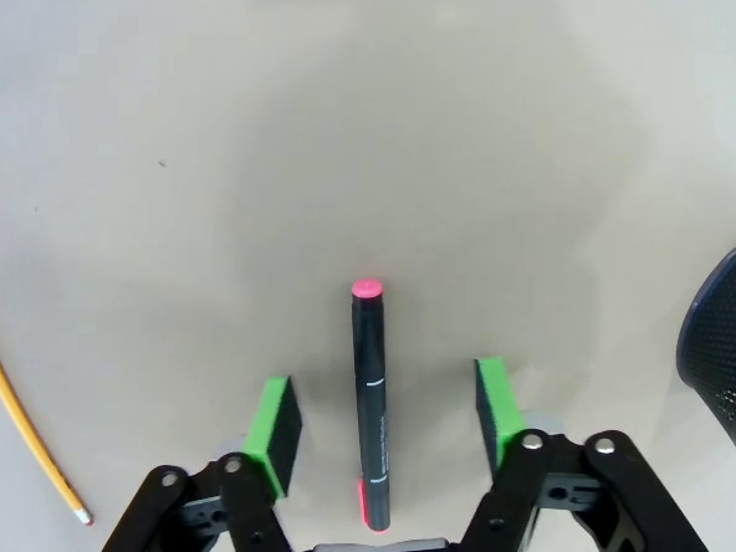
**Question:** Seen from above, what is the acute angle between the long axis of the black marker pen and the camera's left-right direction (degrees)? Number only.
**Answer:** 89

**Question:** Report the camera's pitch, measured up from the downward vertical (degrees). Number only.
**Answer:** 28

